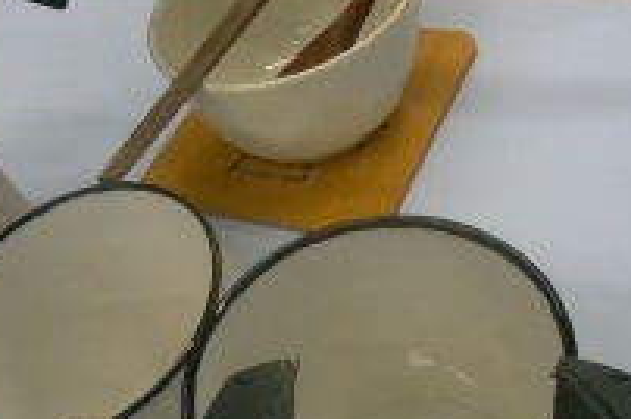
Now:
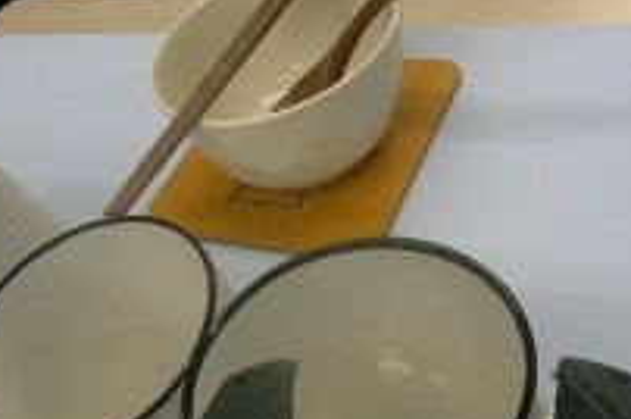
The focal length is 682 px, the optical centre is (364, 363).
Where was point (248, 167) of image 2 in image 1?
[251, 136]
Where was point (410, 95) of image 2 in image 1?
[424, 66]
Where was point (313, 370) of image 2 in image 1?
[321, 358]
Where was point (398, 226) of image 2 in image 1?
[408, 204]
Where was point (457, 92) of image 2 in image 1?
[472, 64]
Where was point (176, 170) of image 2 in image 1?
[173, 137]
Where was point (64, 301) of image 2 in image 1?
[52, 273]
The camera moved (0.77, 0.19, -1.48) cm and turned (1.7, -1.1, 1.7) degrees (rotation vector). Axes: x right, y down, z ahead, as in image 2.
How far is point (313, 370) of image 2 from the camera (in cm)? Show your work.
In image 1: (321, 358)
Lens distortion: small
With the camera's turn undone = (321, 358) rotated by (-1.7, 1.1, -1.7) degrees = (334, 379)
Shift in x = 334 - 313 = 21 px
Pixels from centre = 334 - 364 = -30 px
Depth = (focal length * move right - pixels from centre * move ahead) / shift = (682 * 0.77 - (-30) * (-1.48)) / 21 = (525.14 - 44.4) / 21 = 480.74 / 21 = 22.9 cm
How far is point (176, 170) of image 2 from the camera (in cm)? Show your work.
In image 1: (173, 137)
Lens distortion: small
With the camera's turn undone = (173, 137) rotated by (-1.7, 1.1, -1.7) degrees = (183, 166)
Shift in x = 183 - 176 = 7 px, too small to triangulate
Estimated depth ≈ 37.9 cm
